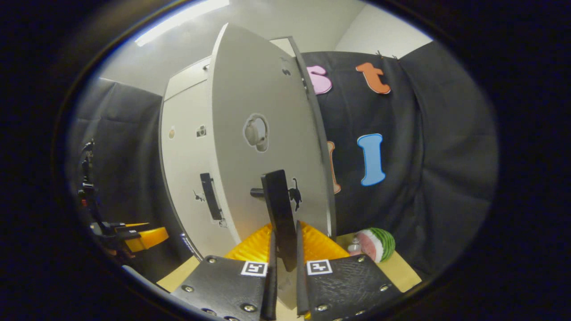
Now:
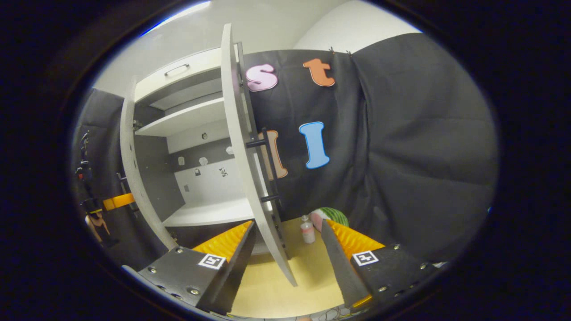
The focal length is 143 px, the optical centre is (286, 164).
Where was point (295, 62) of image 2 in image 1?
[347, 65]
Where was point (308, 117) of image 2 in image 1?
[367, 128]
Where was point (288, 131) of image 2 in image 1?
[345, 143]
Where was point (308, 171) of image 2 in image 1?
[363, 188]
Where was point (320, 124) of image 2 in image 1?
[379, 136]
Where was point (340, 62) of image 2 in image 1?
[391, 67]
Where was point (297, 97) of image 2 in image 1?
[354, 104]
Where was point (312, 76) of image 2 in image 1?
[367, 81]
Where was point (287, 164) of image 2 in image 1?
[343, 180]
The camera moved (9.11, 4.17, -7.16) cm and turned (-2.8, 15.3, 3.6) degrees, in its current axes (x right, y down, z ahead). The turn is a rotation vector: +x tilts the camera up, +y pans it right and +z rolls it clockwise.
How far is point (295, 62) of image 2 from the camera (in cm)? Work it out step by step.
In image 1: (347, 65)
Lens distortion: too large to triangulate
Depth ≈ 68.4 cm
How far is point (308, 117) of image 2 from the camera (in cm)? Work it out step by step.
In image 1: (367, 128)
Lens distortion: too large to triangulate
Depth ≈ 76.3 cm
